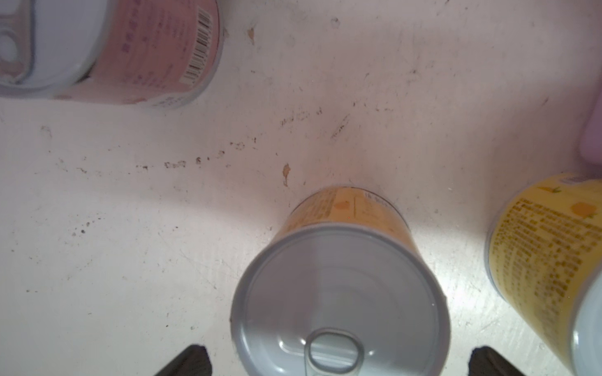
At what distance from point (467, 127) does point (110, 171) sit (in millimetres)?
188

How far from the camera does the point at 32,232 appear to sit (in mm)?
186

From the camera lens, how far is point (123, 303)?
18.4 centimetres

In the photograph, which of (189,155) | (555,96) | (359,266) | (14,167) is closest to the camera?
(359,266)

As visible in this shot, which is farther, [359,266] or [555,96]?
[555,96]

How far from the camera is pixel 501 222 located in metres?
0.12

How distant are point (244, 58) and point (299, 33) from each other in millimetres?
28

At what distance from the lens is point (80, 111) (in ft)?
0.54

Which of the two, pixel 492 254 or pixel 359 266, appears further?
pixel 492 254

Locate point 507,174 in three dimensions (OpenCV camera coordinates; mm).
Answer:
(102, -6, 124)

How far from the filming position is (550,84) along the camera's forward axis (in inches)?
4.44

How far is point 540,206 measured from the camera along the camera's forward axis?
0.10 m

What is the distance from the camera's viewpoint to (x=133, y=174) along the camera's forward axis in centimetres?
16.5

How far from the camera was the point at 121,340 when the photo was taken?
0.19 m

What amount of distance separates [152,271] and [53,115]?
0.09 metres

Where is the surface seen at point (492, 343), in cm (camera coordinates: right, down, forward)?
(11.1, 8.4, 14.1)

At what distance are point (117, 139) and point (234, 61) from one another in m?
0.08

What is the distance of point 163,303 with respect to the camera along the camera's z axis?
17.8 centimetres

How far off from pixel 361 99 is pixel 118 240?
0.16m

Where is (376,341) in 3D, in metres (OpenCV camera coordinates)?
(0.027, 0.050, 0.091)

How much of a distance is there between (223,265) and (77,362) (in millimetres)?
131

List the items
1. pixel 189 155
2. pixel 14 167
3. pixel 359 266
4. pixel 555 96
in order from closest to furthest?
pixel 359 266 < pixel 555 96 < pixel 189 155 < pixel 14 167

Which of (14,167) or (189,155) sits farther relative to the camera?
(14,167)
